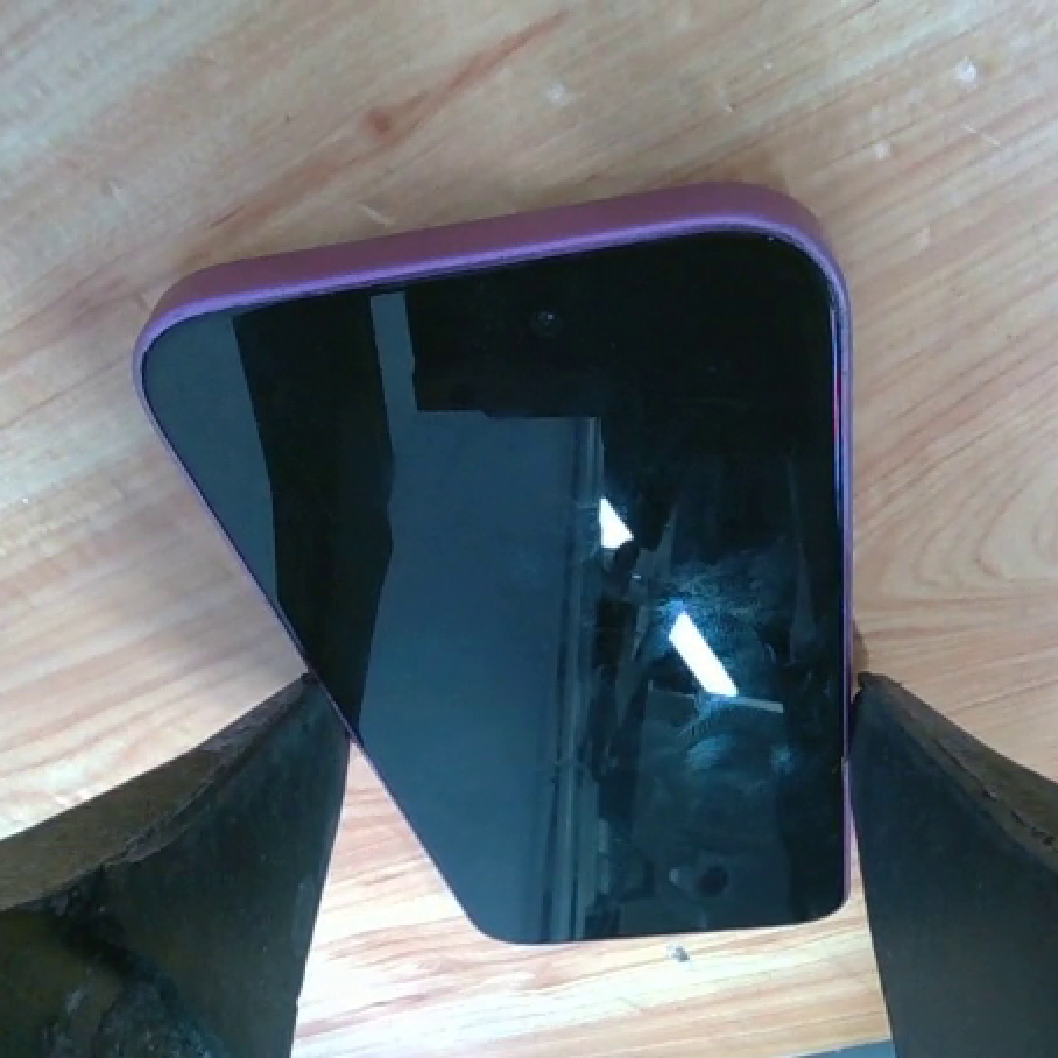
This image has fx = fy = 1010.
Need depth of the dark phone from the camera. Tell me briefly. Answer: Around 10.7 cm.
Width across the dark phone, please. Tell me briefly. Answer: It measures about 6.9 cm.
